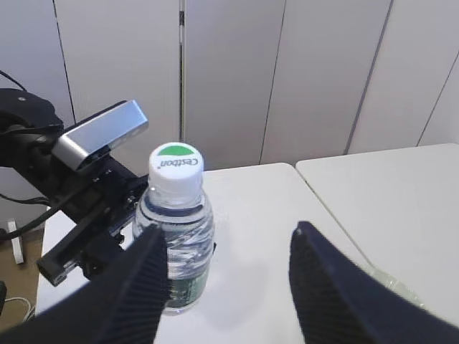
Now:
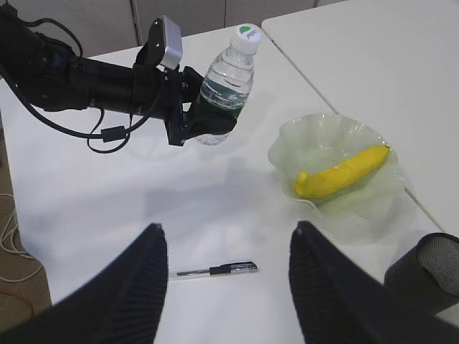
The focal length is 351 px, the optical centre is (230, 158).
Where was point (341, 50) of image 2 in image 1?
[373, 198]
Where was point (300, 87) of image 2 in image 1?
[331, 231]
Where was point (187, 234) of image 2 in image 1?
out of view
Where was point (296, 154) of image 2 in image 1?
hidden
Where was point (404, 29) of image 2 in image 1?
[436, 184]
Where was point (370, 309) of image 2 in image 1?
on the gripper
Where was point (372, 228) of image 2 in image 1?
out of view
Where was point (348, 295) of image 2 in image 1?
on the gripper
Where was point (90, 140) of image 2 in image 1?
hidden
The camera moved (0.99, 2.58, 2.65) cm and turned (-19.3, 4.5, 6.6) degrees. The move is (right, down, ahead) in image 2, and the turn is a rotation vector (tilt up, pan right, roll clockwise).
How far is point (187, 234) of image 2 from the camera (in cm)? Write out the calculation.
Match in image 1: out of view, so can't triangulate
Depth ~ 54.6 cm
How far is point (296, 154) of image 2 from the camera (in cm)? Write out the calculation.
Match in image 1: hidden, so can't triangulate
Depth ~ 64.7 cm
